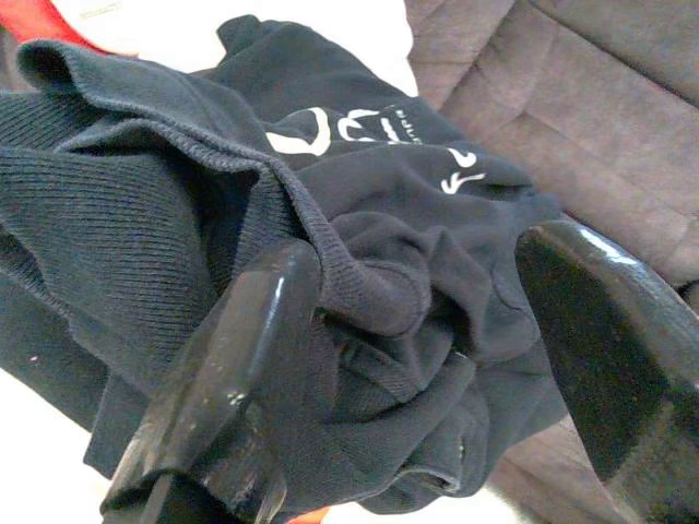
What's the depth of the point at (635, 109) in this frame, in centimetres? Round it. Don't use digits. eighty-six centimetres
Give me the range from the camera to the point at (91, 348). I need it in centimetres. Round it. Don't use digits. ten centimetres
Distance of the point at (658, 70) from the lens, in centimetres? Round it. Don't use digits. eighty-four centimetres
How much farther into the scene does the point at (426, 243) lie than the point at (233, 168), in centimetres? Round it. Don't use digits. six centimetres
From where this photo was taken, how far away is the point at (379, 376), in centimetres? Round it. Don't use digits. thirteen centimetres
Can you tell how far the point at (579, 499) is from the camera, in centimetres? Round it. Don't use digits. seventy-seven centimetres
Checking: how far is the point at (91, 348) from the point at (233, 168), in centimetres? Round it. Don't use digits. five centimetres
